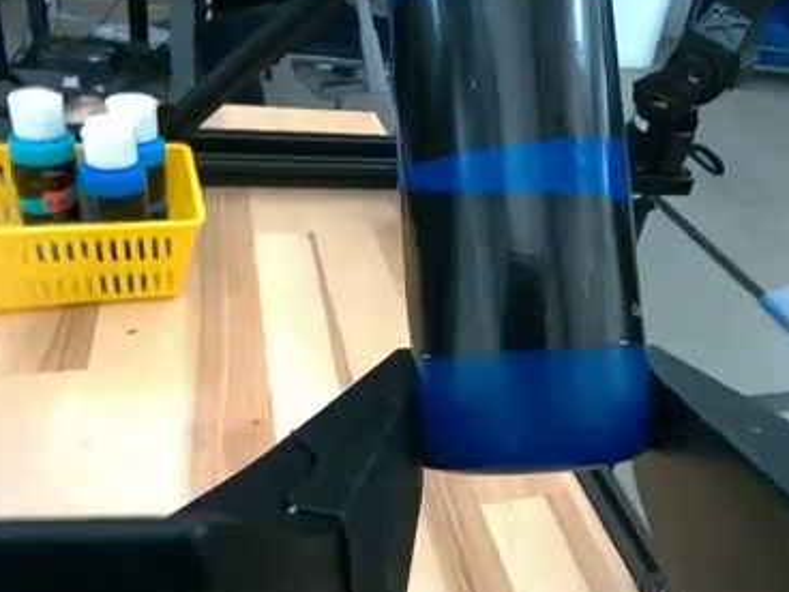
- What's the overall length of the bottle at (114, 200)? Measure in meters.
- 0.056 m
- Find the depth of the bottle at (114, 200). Measure in meters.
- 0.381 m
- Tell me how far into the scene the white cap at (33, 104) sits, measured from the camera. Measure in meters.
- 0.382 m
